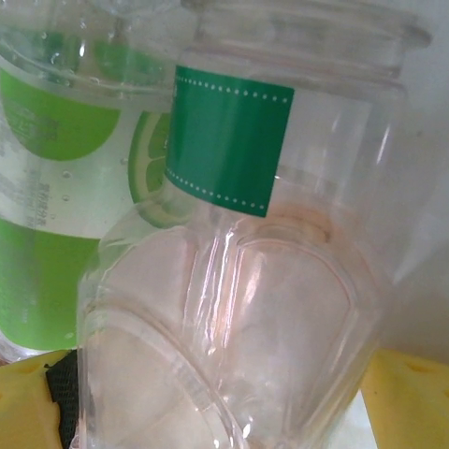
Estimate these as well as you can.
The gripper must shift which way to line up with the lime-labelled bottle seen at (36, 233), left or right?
Left
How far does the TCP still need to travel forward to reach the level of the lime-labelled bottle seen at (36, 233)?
0.5 centimeters
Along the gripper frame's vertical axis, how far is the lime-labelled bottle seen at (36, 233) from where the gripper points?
Up 3.6 centimeters
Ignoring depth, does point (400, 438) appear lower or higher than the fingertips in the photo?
Lower
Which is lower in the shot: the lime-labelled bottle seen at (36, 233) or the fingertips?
The fingertips
